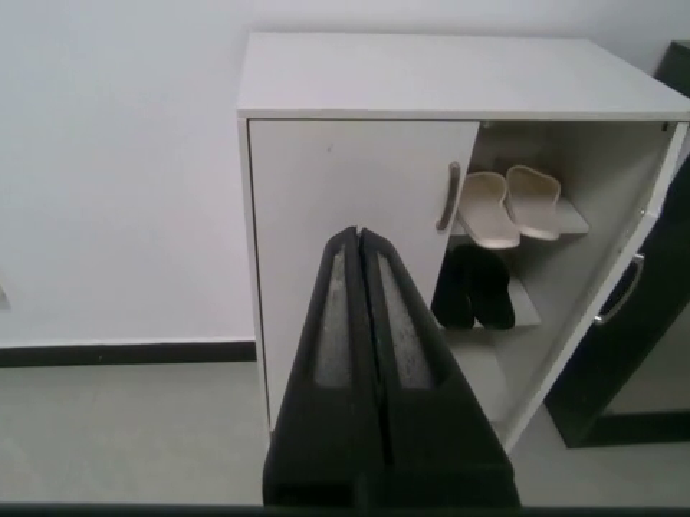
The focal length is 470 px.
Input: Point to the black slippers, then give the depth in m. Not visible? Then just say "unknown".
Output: 472,287, 0.898 metres
